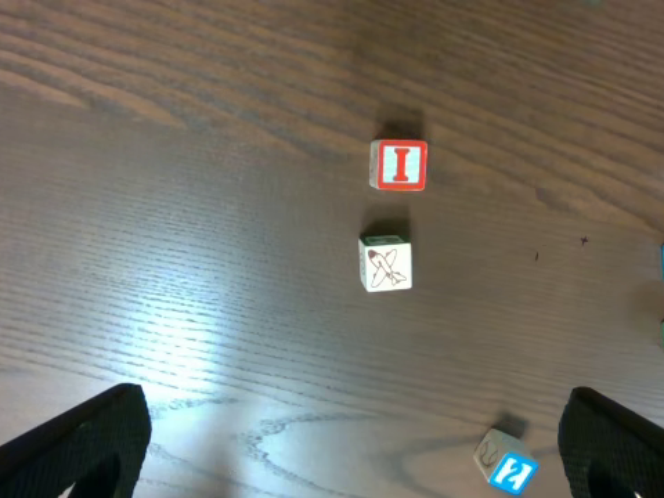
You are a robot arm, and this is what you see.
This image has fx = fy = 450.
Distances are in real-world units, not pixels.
What is the distance between the spot at <508, 183> and the spot at <394, 459>, measured point to point?

230 millimetres

Estimate depth: the spot at <329, 147>.

296 millimetres

Looking at this photo, what's the depth of the spot at <17, 24>?

266 millimetres

The spot at <329, 147> from the spot at <230, 60>, distance?

81 millimetres

Which of the spot at <35, 260> and the spot at <394, 459> is at the greater distance from the camera?

the spot at <394, 459>

is the spot at <40, 389> closer than 140 millimetres to the camera
(yes/no)

no

What's the camera depth reading for the spot at <230, 60>?

279 millimetres

